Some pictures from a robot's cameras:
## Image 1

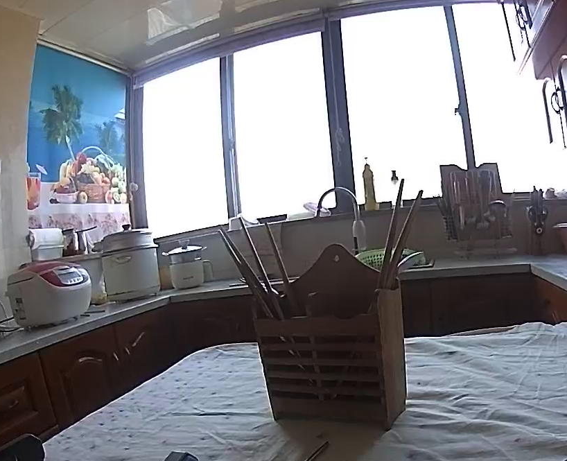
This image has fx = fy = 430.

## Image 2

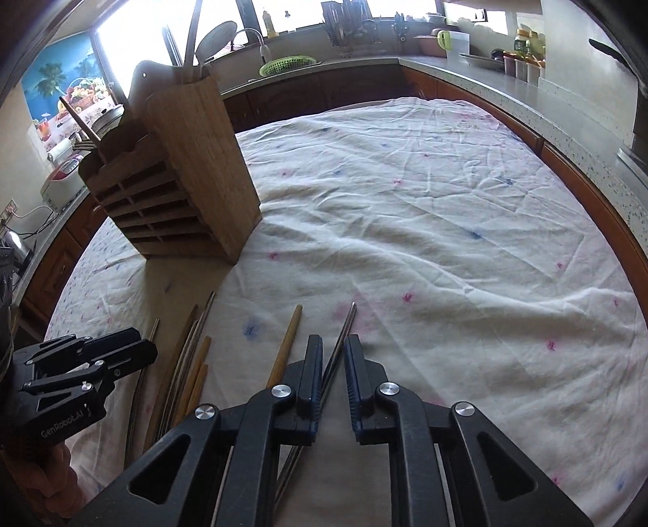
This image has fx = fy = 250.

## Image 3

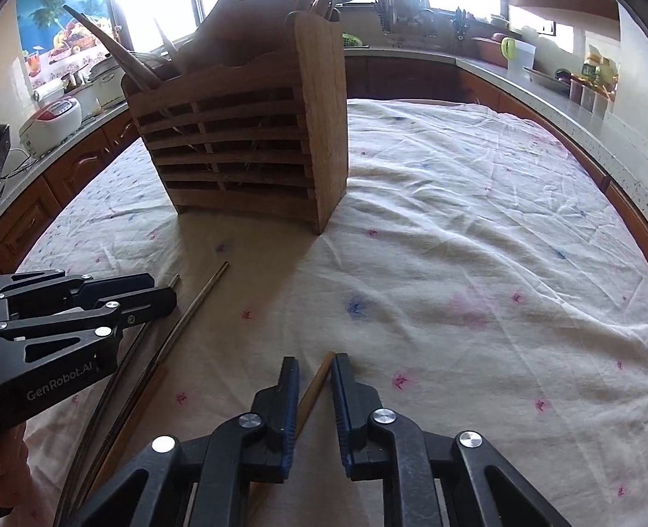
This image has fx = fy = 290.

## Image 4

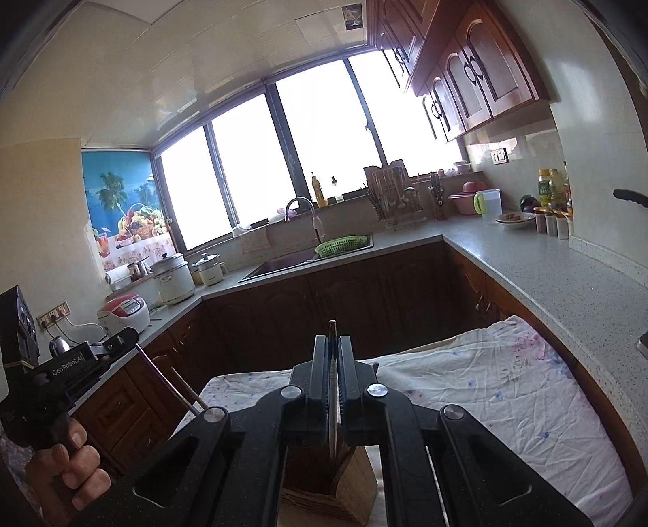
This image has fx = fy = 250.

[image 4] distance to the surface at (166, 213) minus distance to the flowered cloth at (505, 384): 1.71 m
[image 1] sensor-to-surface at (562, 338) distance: 0.54 m
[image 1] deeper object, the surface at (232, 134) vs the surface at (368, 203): the surface at (232, 134)
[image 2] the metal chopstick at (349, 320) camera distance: 0.14 m
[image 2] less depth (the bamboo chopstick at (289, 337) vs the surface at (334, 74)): the bamboo chopstick at (289, 337)
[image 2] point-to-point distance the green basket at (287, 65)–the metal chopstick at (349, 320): 1.27 m
